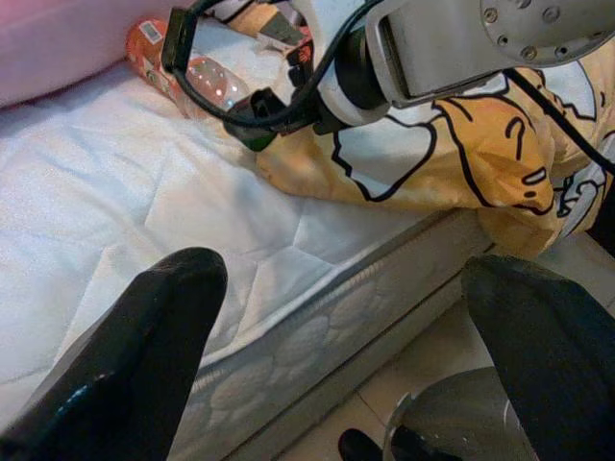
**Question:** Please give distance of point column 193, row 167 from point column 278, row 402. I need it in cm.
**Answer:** 27

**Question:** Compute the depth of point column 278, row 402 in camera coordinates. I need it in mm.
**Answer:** 435

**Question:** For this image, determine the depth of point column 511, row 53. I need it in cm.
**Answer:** 16

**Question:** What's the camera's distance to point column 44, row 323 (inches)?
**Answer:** 10

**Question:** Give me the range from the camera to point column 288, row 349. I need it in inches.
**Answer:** 14

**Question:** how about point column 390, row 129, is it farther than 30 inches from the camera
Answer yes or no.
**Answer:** No.

